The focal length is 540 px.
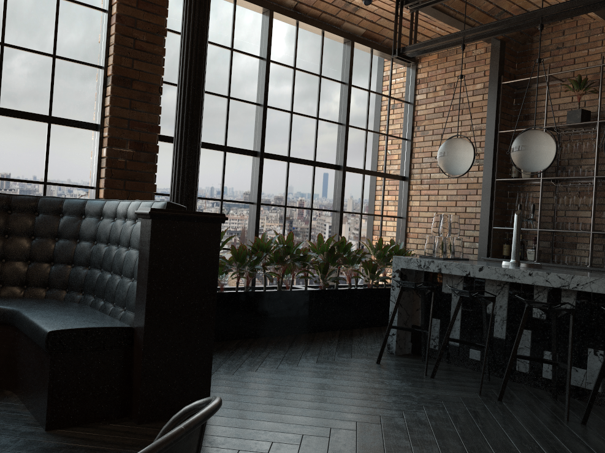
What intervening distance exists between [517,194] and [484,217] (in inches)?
17.6

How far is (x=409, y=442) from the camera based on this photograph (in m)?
2.89

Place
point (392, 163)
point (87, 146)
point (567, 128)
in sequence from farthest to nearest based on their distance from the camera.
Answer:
point (392, 163)
point (567, 128)
point (87, 146)

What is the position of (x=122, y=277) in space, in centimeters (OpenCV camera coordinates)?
(-108, 30, 326)

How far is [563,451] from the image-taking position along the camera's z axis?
115 inches

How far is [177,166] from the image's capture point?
3935mm

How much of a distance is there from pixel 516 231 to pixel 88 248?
3.30 meters

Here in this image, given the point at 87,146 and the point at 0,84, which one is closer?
the point at 0,84

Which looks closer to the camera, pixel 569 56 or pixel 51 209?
pixel 51 209

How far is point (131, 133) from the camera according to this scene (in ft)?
15.8

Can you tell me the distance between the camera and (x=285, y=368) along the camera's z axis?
423 centimetres

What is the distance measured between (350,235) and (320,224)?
1.72 ft

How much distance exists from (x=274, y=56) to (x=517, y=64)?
3036mm

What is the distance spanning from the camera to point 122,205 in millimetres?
3570

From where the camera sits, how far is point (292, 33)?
6143 mm

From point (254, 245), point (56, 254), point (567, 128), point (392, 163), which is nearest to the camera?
point (56, 254)

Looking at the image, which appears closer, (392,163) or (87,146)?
(87,146)

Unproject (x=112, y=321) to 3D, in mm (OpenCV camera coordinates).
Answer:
(-1076, 536, 3079)

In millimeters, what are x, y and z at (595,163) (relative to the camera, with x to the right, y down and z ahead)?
(3003, -650, 5572)

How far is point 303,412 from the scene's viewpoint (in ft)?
10.6

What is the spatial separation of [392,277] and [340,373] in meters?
1.19

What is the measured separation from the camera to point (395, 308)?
15.3 feet

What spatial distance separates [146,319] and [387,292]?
403 centimetres
